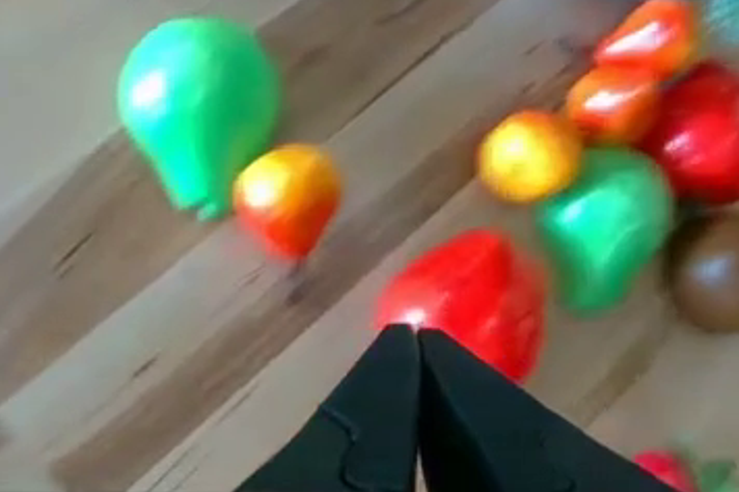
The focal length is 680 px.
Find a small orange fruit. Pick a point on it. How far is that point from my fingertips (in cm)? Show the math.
Where the fingertips would meet: at (406, 362), depth ≈ 11.0 cm
Small orange fruit: at (287, 194), depth ≈ 20.2 cm
Ahead = object depth - fingertip depth = 20.2 - 11.0 = 9.2 cm
Right of the fingertips ≈ -2.7 cm
Down from the fingertips ≈ -3.4 cm
Straight-line distance = √(ahead² + right² + down²) = √(9.2² + (-2.7)² + (-3.4)²) = 10.2 cm
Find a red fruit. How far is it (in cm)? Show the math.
Pixel: (470, 295)
Edges: (405, 268), (543, 321)
Size in pixels = √((543 - 405)² + (321 - 268)²) = 148 px
Real size ≈ 5.0 cm
Distance from the camera = focal length × real size / size in pixels = 680 × 5.0 / 148 = 23.0 cm
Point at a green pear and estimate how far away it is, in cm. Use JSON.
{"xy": [196, 102], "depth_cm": 20.2}
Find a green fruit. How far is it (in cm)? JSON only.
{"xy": [603, 225], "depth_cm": 23.4}
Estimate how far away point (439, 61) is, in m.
0.247
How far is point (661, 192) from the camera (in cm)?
24.0
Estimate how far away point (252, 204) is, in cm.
20.6
